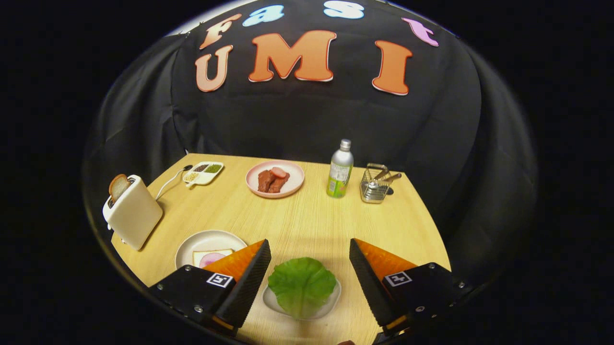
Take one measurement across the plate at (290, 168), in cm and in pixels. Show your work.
Real span ≈ 19.9 cm
Edge pixels: (245, 179), (303, 179)
Span in the image = 303 - 245 = 58 px
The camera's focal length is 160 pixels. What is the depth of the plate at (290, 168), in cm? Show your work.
Distance = focal length · real span / span in the image = 160 · 19.9 / 58 = 54.9 cm
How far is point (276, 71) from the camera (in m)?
0.471
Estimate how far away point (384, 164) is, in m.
0.658
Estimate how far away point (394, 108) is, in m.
0.491
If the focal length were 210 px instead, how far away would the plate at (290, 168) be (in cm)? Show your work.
Distance = focal length · real span / span in the image = 210 · 19.9 / 58 = 72.1 cm
